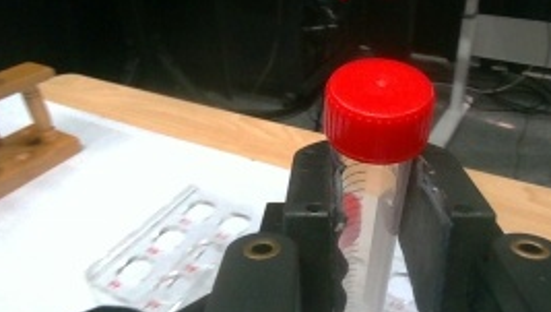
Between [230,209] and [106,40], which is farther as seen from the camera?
[106,40]

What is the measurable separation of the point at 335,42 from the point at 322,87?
0.208m

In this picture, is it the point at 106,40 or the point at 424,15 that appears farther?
the point at 424,15

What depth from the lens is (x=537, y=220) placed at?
0.347 m

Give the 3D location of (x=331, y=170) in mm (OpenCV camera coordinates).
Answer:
(11, 3, 83)

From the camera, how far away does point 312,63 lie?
1.793m

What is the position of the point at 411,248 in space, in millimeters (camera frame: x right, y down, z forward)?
(27, 19, 87)

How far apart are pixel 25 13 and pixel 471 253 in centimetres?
151.4

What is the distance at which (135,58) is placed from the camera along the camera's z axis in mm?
1624

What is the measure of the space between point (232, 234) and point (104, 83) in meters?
0.475

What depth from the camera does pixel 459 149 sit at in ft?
4.814

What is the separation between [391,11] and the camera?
5.491 ft

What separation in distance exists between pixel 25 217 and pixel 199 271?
8.89 inches

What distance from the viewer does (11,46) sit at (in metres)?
1.315

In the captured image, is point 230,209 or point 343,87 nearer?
point 343,87

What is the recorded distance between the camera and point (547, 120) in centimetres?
156.0

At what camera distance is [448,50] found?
192.3cm
